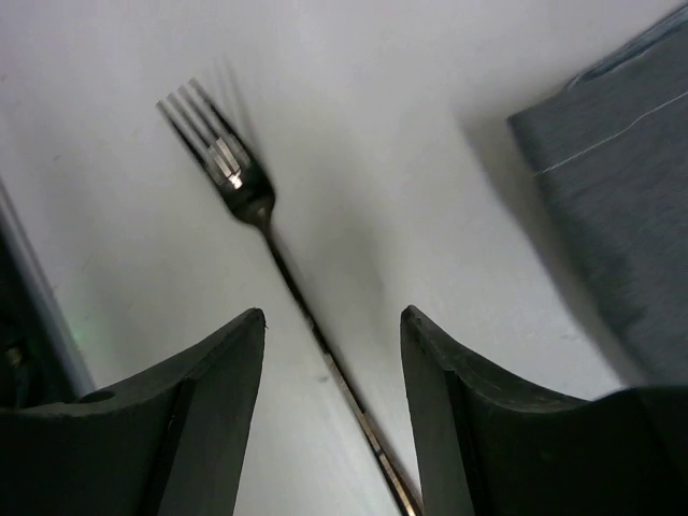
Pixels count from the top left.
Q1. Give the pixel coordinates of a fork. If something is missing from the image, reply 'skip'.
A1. x=245, y=191

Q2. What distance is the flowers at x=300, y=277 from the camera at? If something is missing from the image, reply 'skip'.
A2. skip

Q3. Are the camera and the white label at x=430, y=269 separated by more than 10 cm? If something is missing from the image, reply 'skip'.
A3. skip

